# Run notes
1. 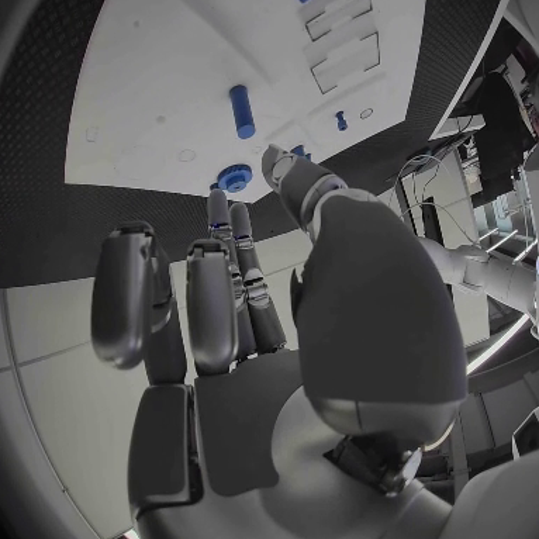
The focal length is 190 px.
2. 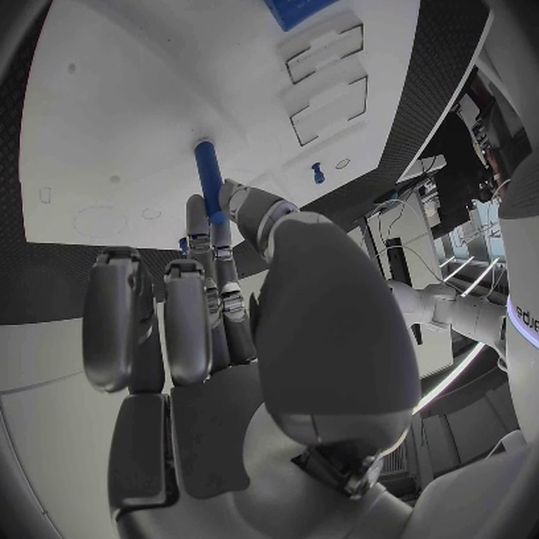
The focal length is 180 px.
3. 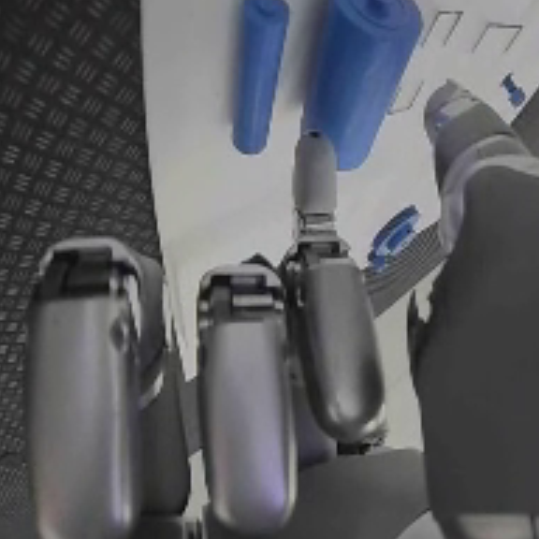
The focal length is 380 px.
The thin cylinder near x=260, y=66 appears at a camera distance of 0.111 metres.
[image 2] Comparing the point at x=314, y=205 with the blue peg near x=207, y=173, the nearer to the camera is the blue peg near x=207, y=173.
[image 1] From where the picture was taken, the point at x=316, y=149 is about 0.297 metres away.
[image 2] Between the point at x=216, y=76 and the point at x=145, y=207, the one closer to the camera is the point at x=216, y=76.
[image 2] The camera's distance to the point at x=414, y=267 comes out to 1.150 metres.
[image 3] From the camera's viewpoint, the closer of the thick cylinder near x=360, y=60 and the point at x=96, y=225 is the thick cylinder near x=360, y=60.
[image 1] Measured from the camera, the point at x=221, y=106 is 0.161 metres away.
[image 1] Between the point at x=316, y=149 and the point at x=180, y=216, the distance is 0.316 metres.
